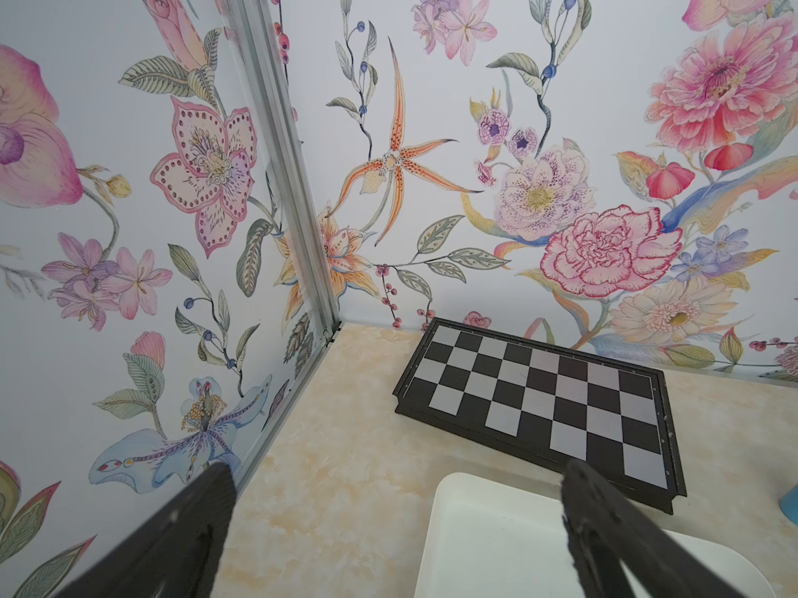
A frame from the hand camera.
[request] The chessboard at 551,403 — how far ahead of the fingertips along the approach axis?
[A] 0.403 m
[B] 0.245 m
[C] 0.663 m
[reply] B
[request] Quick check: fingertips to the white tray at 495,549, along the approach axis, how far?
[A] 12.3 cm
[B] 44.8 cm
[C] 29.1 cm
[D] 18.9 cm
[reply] A
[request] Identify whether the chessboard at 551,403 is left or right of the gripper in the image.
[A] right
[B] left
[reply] A
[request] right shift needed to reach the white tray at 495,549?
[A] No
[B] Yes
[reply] B
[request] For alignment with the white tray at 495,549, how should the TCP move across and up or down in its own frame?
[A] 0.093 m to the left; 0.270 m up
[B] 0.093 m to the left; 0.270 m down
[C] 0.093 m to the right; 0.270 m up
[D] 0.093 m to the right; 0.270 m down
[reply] D
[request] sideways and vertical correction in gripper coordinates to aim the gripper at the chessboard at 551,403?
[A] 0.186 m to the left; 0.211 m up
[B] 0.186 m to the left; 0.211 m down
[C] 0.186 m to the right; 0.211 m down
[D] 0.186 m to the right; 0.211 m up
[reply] C
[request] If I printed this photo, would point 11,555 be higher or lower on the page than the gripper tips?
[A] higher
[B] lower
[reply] B
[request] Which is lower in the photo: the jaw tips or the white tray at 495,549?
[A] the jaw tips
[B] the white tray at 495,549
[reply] B
